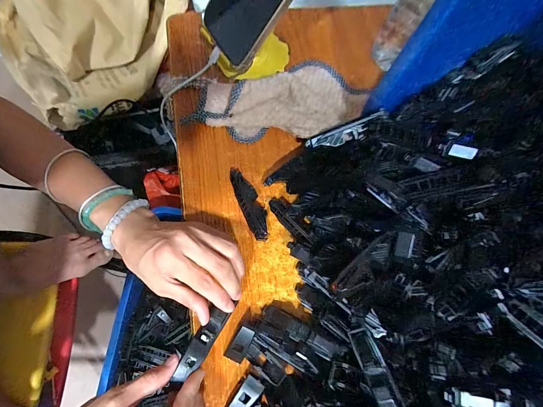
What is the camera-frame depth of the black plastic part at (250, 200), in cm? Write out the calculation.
Edges: (233, 168), (265, 240)
Real size across the line of sight: about 8.5 cm
Size in the image = sqrt((265 - 233)^2 + (240 - 168)^2) = 79 px
Focal length: about 270 px
Depth = focal length * real size / size in the image = 270 * 8.5 / 79 = 29.1 cm
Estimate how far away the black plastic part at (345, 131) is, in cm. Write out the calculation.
Edges: (304, 146), (387, 114)
Real size across the line of sight: about 9.3 cm
Size in the image = sqrt((387 - 304)^2 + (146 - 114)^2) = 89 px
Depth = focal length * real size / size in the image = 270 * 9.3 / 89 = 28.2 cm
